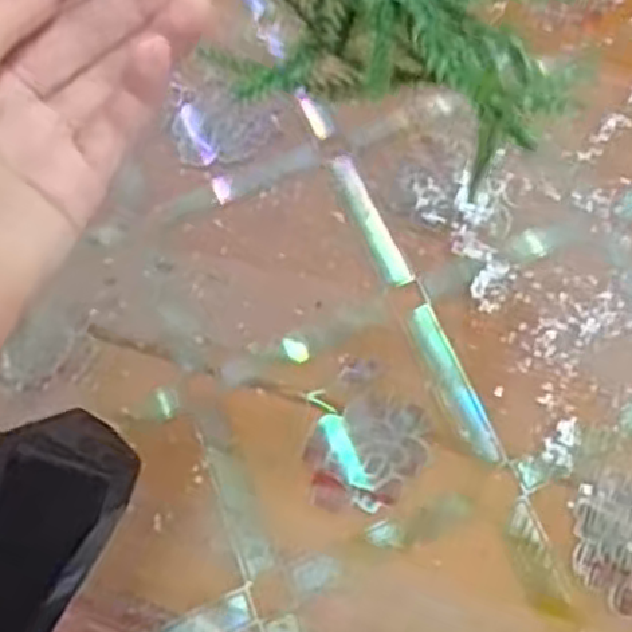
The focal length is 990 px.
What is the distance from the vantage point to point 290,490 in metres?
0.33

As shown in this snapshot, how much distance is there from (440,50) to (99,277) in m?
0.18

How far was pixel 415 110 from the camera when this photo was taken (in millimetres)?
412

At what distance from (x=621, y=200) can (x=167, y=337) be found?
181 millimetres

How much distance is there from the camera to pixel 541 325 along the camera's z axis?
0.35 m

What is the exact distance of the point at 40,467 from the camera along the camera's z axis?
237 millimetres

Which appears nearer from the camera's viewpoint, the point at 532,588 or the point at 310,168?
the point at 532,588

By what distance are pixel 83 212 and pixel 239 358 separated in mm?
97

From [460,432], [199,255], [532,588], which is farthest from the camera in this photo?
[199,255]

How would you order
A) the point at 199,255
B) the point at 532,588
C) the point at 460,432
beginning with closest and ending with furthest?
1. the point at 532,588
2. the point at 460,432
3. the point at 199,255

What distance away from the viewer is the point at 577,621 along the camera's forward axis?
11.71 inches

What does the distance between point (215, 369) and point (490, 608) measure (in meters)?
0.13

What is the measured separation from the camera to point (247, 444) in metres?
0.34

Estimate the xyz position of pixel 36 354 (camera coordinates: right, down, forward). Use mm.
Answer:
(-103, 15, 373)

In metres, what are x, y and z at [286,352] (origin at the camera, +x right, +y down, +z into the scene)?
(-0.011, 0.013, 0.360)

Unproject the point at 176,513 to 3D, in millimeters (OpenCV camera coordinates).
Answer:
(-46, 66, 328)

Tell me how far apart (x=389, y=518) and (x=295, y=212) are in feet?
0.44

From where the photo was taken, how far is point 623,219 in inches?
14.70

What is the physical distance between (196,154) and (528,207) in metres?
0.14

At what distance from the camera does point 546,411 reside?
0.33 m

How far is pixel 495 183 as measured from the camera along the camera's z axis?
0.39 m

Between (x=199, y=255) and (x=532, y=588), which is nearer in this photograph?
(x=532, y=588)
